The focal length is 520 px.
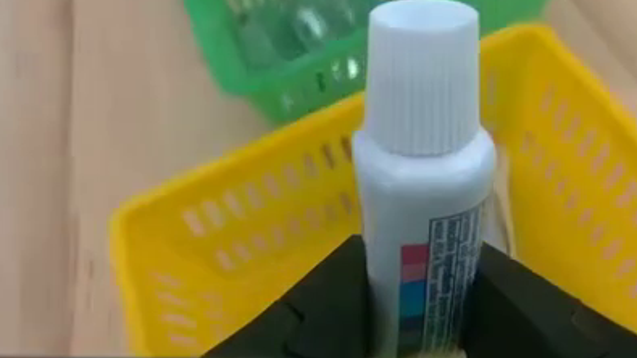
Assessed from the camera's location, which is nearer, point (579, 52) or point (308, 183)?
point (308, 183)

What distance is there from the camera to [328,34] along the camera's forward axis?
0.830 feet

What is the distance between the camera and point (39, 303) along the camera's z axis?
22.1cm

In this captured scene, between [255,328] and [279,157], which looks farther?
[279,157]

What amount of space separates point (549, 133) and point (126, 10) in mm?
243

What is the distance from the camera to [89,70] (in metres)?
0.286

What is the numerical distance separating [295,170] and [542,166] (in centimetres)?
8.9

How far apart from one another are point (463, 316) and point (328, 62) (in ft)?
0.377

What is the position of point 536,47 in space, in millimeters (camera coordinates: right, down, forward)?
(72, -44, 165)

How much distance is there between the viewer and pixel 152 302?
0.503 ft

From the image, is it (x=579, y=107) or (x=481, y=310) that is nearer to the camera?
(x=481, y=310)

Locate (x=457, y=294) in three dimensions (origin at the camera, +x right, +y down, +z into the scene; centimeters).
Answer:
(2.3, 1.9, 8.5)

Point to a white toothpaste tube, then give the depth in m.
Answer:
(423, 179), 0.071 m

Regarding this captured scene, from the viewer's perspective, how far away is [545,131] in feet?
0.574

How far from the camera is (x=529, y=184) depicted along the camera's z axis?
0.191 m

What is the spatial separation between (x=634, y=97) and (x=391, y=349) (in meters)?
0.181

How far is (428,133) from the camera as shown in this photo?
0.232ft

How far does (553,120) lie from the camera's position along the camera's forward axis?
17.0cm
